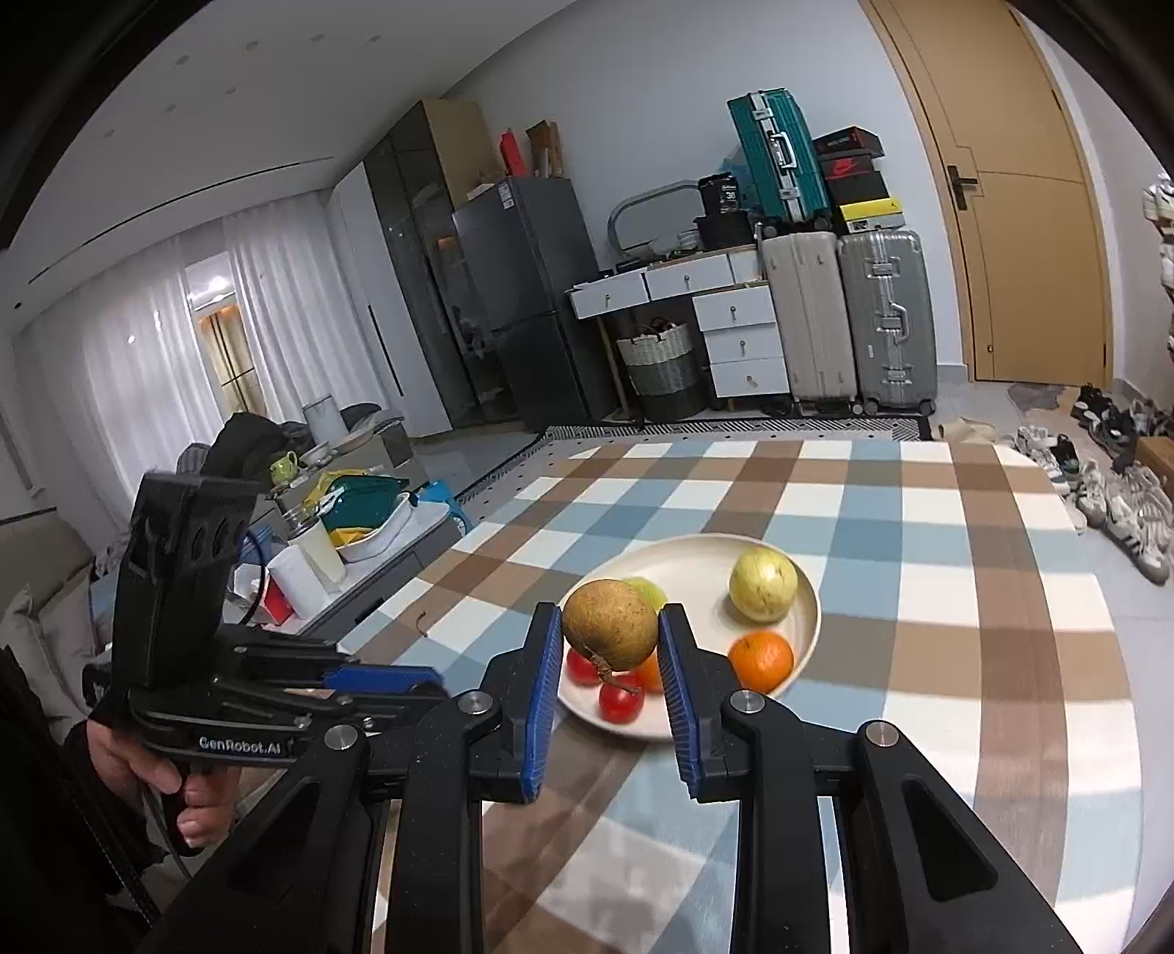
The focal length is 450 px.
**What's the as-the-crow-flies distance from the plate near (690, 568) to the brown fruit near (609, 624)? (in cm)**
27.3 cm

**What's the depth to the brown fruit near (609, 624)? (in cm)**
11.4 cm

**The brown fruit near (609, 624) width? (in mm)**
27 mm

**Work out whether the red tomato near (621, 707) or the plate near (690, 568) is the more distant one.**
the plate

